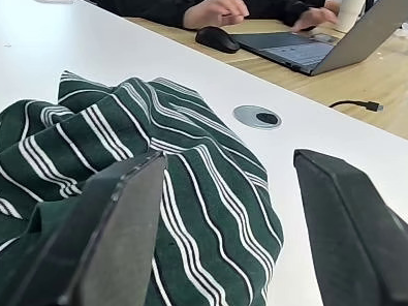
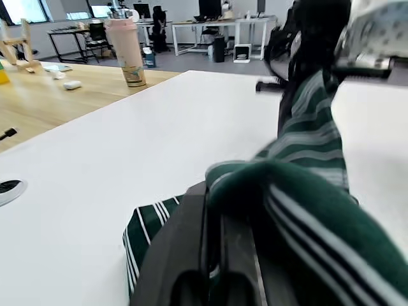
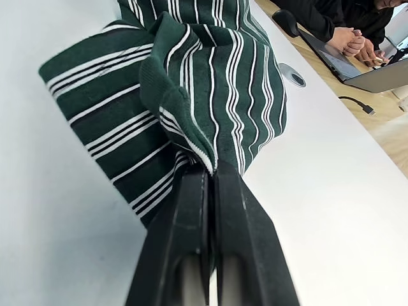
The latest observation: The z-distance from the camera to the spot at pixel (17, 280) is 70 mm.
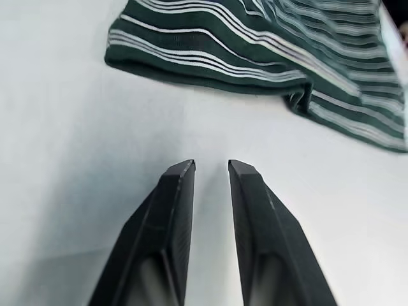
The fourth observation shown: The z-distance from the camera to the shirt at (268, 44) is 153 mm.
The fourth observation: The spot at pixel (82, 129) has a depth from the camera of 101 mm.
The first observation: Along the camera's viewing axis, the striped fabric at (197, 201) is 181 mm out.
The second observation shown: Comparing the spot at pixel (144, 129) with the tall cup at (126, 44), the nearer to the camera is the spot at pixel (144, 129).
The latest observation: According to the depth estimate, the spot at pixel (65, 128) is 99 mm from the camera.
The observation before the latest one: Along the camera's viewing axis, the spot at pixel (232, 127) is 144 mm out.
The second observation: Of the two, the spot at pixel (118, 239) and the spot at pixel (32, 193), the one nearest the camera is the spot at pixel (118, 239).
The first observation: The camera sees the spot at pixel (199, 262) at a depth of 159 mm.
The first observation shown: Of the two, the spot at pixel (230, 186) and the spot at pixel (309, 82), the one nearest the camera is the spot at pixel (230, 186).
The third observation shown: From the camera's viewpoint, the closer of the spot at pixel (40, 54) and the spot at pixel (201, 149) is the spot at pixel (201, 149).
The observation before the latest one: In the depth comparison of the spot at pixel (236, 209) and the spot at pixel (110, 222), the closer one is the spot at pixel (236, 209).
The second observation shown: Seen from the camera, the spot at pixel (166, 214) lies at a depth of 192 mm.
